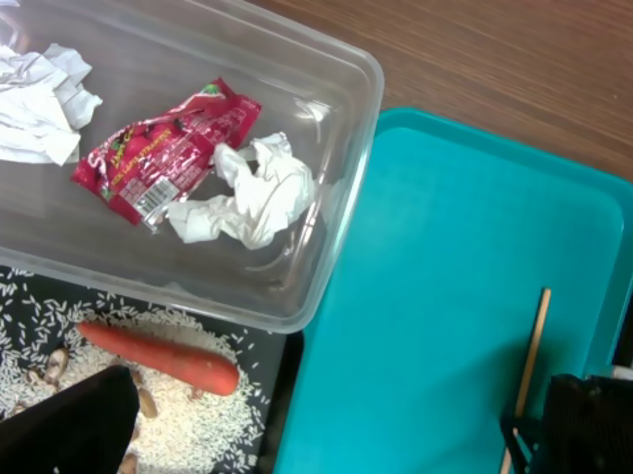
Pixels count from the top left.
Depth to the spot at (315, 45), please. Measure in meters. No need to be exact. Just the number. 0.27
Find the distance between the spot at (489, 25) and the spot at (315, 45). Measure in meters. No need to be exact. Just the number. 0.21
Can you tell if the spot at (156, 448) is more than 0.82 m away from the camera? no
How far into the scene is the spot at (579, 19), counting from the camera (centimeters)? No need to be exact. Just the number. 39
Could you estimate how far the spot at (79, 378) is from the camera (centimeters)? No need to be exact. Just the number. 35
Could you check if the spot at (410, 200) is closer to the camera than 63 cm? yes
